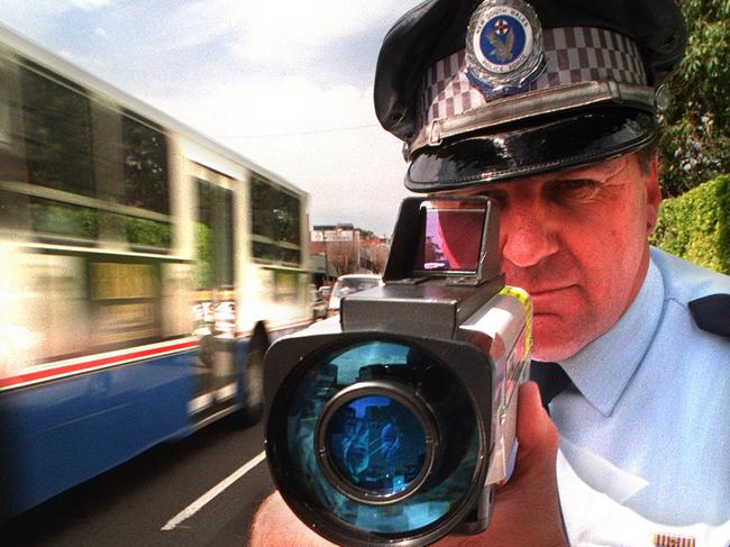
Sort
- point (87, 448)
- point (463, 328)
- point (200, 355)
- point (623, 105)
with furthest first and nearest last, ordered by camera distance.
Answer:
1. point (200, 355)
2. point (87, 448)
3. point (623, 105)
4. point (463, 328)

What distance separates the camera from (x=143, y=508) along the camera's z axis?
4.25m

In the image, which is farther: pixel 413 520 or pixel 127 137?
pixel 127 137

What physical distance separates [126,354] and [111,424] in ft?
1.55

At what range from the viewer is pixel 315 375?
69 centimetres

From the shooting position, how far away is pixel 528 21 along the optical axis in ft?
3.21

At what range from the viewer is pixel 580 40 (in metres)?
1.02

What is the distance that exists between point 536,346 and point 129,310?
144 inches

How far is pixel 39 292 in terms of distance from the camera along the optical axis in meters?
3.33

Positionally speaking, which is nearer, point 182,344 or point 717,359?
point 717,359

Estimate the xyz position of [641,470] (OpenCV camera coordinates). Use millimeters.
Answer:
(482, 342, 1035)

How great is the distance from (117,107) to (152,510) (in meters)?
2.88

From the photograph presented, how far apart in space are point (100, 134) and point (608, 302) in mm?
3803

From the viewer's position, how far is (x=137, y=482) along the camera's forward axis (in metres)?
4.79

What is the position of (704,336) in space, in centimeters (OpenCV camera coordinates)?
(61, 11, 107)

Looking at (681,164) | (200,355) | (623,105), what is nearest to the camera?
(623,105)

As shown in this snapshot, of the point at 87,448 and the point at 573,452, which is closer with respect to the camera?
the point at 573,452

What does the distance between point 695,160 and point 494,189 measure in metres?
6.28

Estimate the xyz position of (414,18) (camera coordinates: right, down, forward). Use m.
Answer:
(0.10, -0.49, 1.14)

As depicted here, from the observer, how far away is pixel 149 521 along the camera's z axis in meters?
4.02

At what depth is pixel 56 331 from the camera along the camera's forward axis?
135 inches

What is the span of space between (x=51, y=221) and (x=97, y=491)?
7.50 feet

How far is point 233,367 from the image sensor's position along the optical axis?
6.00 meters
